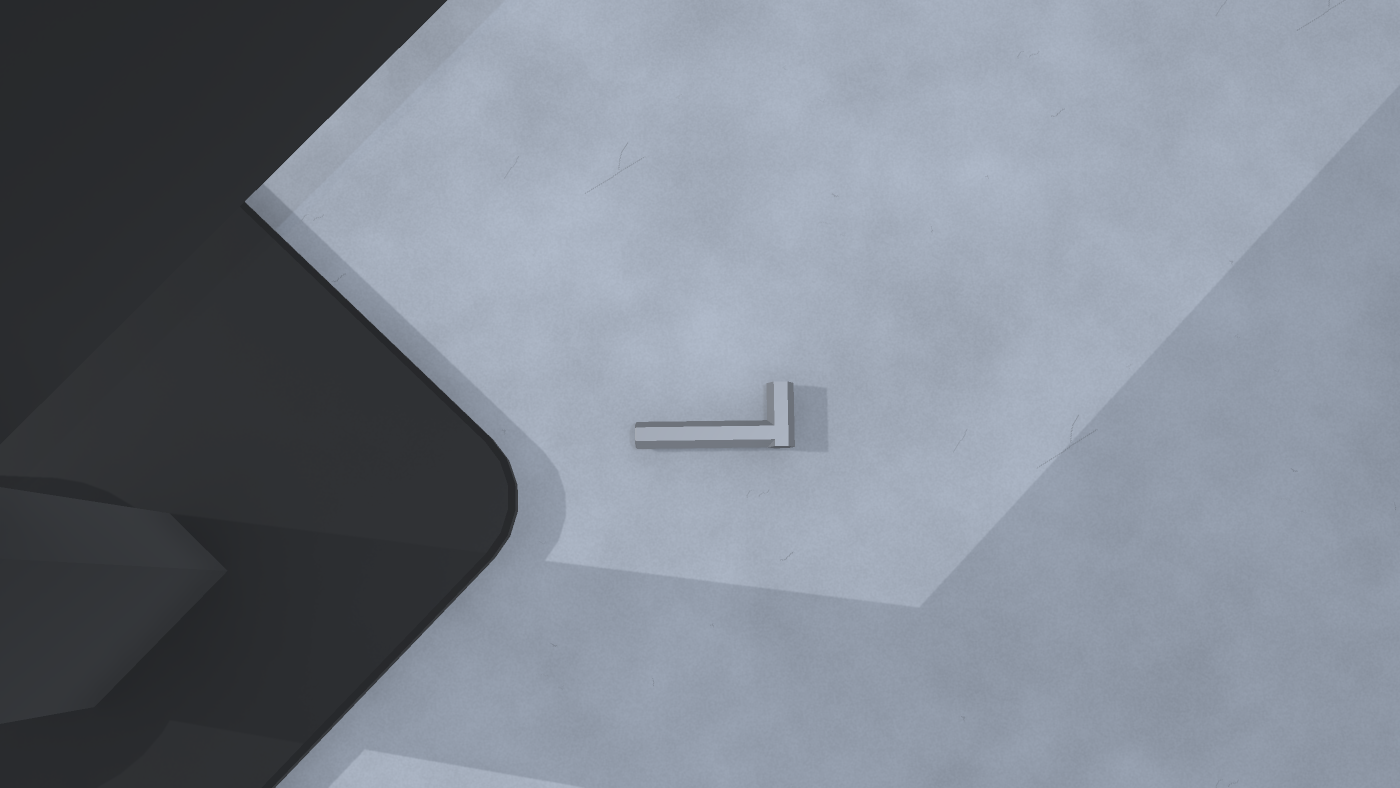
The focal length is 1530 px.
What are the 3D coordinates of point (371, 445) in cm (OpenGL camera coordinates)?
(-9.9, -1.6, -46.2)

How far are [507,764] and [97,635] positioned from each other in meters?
0.125

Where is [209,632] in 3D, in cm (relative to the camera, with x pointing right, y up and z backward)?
(-14.6, -7.1, -45.5)

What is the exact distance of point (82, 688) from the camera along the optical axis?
0.428 m

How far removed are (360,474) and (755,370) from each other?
0.407ft

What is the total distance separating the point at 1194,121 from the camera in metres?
0.484

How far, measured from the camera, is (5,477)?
1.513 feet

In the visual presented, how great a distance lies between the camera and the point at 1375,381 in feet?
1.550

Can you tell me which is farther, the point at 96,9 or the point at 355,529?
the point at 355,529

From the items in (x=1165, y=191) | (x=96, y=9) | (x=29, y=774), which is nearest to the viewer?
(x=96, y=9)

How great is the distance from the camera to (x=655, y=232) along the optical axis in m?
0.480

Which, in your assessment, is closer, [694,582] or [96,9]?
[96,9]

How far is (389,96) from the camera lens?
0.486m

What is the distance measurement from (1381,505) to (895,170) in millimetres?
181

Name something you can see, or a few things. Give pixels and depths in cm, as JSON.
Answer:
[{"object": "hex key", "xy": [727, 431], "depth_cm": 46.4}]

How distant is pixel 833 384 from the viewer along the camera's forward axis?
0.473 meters

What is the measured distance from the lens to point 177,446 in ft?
1.516
